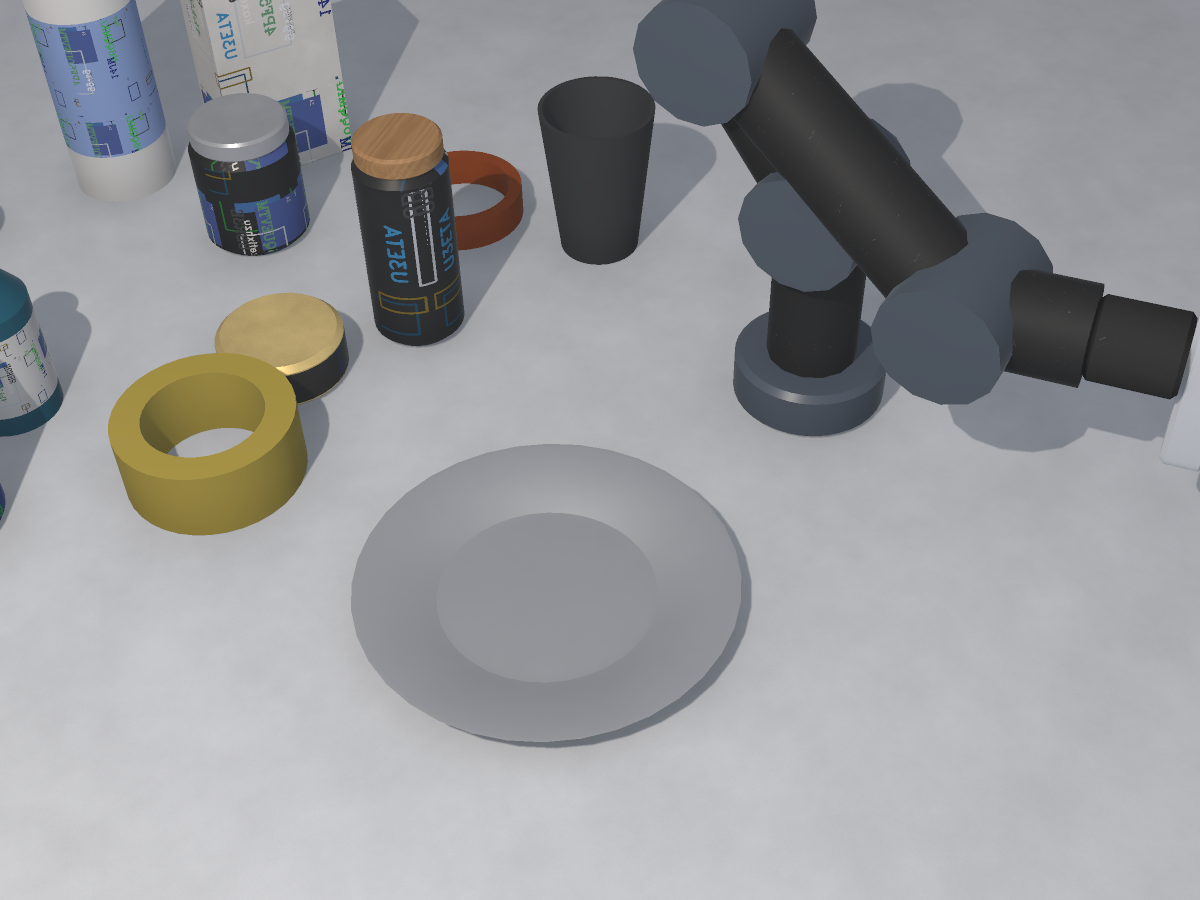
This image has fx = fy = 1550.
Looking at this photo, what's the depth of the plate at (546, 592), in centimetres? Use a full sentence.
The plate at (546, 592) has a depth from the camera of 90.0 cm.
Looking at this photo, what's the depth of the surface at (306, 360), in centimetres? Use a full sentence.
The surface at (306, 360) has a depth from the camera of 100.4 cm.
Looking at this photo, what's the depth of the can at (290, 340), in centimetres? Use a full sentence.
The can at (290, 340) has a depth from the camera of 101.8 cm.
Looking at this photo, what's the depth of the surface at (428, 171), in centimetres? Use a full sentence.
The surface at (428, 171) has a depth from the camera of 97.5 cm.
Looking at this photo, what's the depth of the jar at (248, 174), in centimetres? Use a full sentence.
The jar at (248, 174) has a depth from the camera of 108.6 cm.
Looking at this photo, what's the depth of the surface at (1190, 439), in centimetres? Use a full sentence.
The surface at (1190, 439) has a depth from the camera of 85.0 cm.
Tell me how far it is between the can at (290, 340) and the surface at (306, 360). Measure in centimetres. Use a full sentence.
The real-world distance between the can at (290, 340) and the surface at (306, 360) is approximately 2.4 cm.
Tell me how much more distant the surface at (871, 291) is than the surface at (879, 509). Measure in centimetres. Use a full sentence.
The extra depth of the surface at (871, 291) over the surface at (879, 509) is 15.1 cm.
